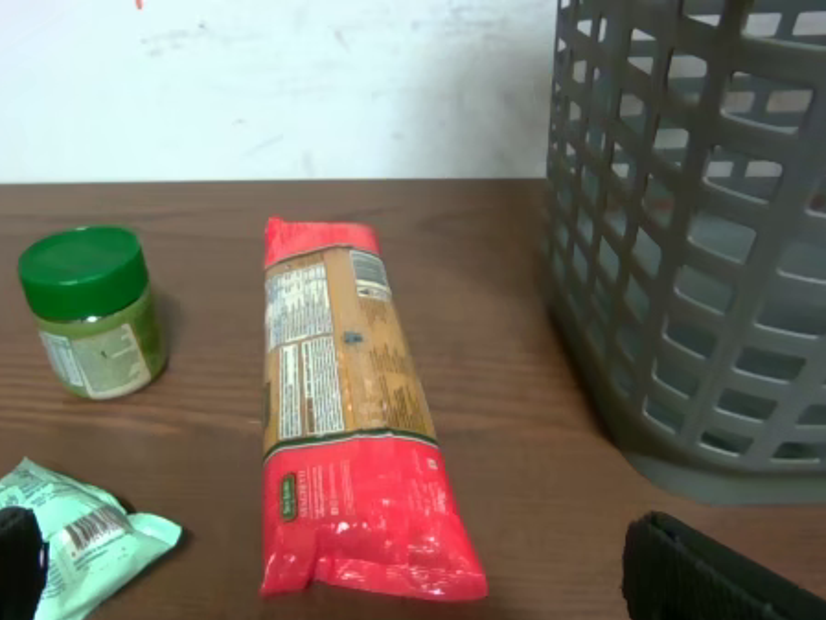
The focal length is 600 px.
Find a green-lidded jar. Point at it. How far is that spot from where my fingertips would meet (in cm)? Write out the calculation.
Where the fingertips would meet: at (325, 543), depth: about 9.5 cm
Green-lidded jar: at (83, 267), depth: about 31.8 cm
Ahead = object depth - fingertip depth = 31.8 - 9.5 = 22.3 cm
Right of the fingertips: about -13.1 cm
Down from the fingertips: about -6.8 cm
Straight-line distance = sqrt(ahead^2 + right^2 + down^2) = sqrt(22.3^2 + (-13.1)^2 + (-6.8)^2) = 26.7 cm
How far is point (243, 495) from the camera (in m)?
0.296
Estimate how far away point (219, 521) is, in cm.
28.5
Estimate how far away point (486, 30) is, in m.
0.524
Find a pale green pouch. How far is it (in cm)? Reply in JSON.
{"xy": [103, 541], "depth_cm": 24.0}
